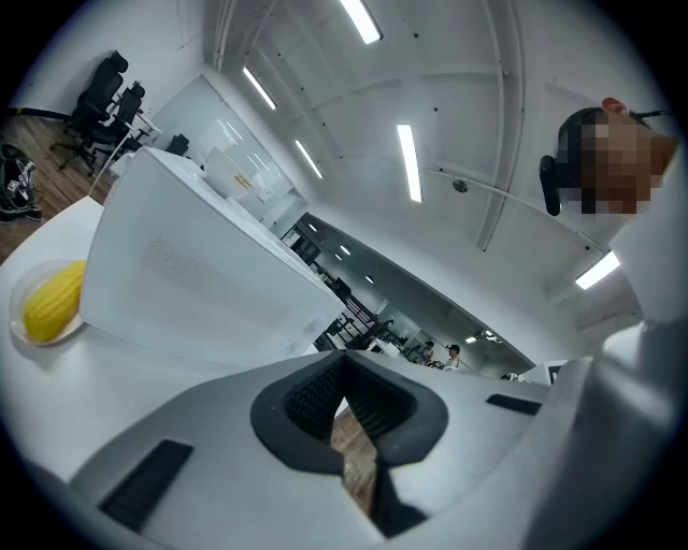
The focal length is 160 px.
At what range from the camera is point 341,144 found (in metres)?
3.744

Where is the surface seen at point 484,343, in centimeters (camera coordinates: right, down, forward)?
(496.7, 252.3, 437.0)

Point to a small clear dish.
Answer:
(17, 322)

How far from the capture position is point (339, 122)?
3108 mm

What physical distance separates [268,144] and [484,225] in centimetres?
560.9

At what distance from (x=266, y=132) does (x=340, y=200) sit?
310.0 cm

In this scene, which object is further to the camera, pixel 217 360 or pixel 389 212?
pixel 389 212

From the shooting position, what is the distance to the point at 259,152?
3.696 m

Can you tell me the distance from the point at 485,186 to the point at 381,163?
2.537 metres

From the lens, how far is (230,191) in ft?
0.677

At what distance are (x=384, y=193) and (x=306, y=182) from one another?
2765 mm

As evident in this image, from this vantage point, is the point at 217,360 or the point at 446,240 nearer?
the point at 217,360

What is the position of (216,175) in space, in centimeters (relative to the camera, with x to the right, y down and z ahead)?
(-18.4, -14.0, 17.9)

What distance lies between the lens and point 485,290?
241.2 cm

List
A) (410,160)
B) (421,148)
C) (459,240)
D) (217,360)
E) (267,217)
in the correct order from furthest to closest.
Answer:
1. (267,217)
2. (459,240)
3. (421,148)
4. (410,160)
5. (217,360)

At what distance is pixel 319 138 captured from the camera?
3.716m

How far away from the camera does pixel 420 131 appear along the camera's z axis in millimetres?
2020

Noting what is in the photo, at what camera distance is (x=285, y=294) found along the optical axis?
264mm
